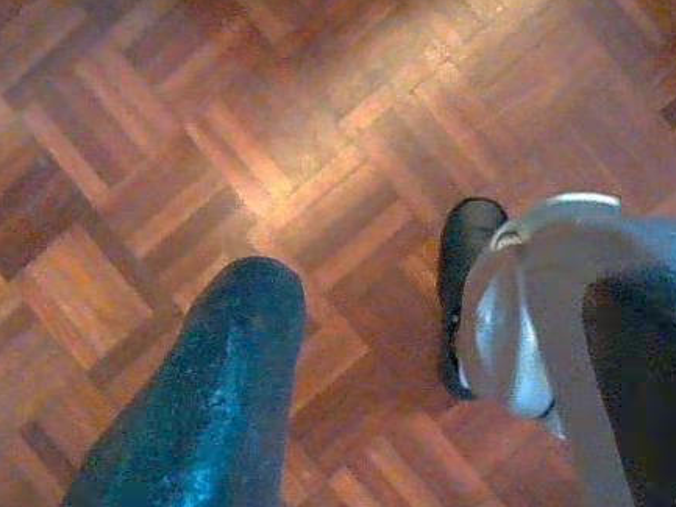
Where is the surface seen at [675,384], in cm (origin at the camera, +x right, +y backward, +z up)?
(3.9, -6.9, -1.5)

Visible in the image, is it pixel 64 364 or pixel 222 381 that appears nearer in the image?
pixel 222 381

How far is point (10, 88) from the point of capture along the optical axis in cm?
70.3

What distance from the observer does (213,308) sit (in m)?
0.080

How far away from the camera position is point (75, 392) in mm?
703

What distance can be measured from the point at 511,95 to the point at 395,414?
1.147ft

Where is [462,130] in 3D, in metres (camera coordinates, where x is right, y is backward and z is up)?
(0.126, -0.636, 0.126)

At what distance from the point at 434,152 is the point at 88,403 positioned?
0.454 m

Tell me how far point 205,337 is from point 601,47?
648 millimetres

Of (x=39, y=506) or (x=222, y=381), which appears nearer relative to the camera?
(x=222, y=381)

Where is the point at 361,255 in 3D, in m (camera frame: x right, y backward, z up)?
(0.024, -0.657, -0.002)

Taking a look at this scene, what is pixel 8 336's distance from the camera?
0.712 m

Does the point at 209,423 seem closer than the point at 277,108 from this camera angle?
Yes

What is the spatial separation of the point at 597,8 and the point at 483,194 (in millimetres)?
220

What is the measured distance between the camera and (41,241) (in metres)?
0.705

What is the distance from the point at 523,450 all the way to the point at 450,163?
307mm

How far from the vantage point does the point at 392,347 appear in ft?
2.157

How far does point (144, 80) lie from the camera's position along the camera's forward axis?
0.682m

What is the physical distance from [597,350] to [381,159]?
1.849 feet

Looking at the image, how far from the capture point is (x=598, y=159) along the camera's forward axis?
2.036 ft

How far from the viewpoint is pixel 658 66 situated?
609 millimetres
